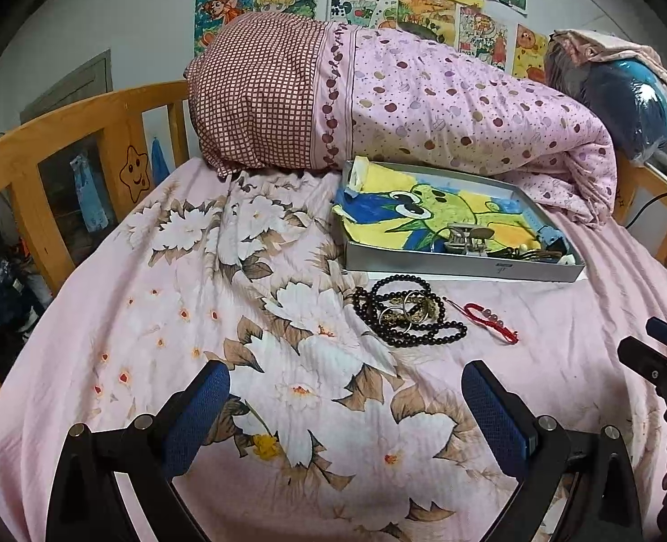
### How far does the camera sit from the grey shallow box near (465,269)?
277 millimeters

### Find the distance between the grey shallow box near (465,269) and the rolled pink quilt near (431,107).
274 millimeters

### Distance of the rolled pink quilt near (431,107) from the lens?
365 millimeters

### Going by depth from the camera, is pixel (199,228) the nearer one relative to pixel (300,112)?
Yes

### please estimate depth for pixel (412,177)
454 millimeters

### I need to know which of pixel (440,256) and pixel (225,417) is farther from the camera.
Pixel (440,256)

### how far away is pixel (345,271) from the camera in this shot
285 millimeters

